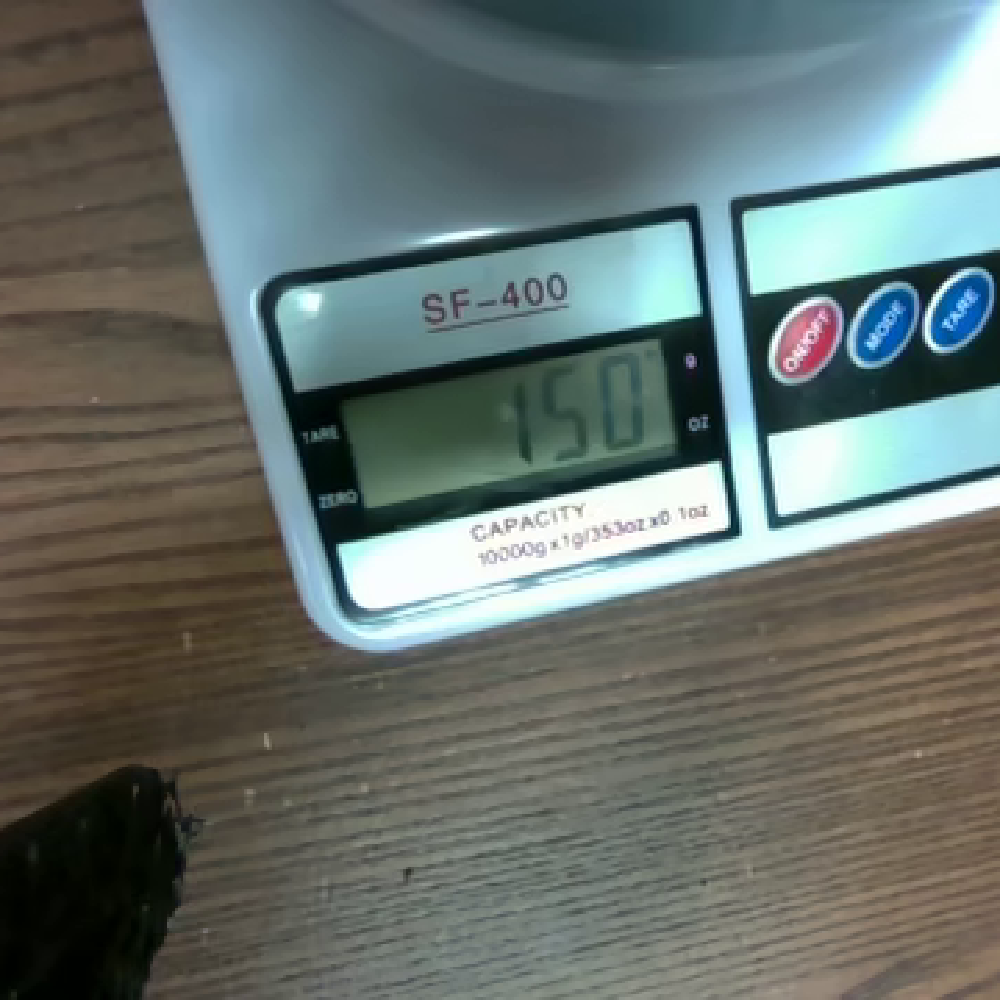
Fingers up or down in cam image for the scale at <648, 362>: Up.
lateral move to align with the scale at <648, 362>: Right by 0.5 cm.
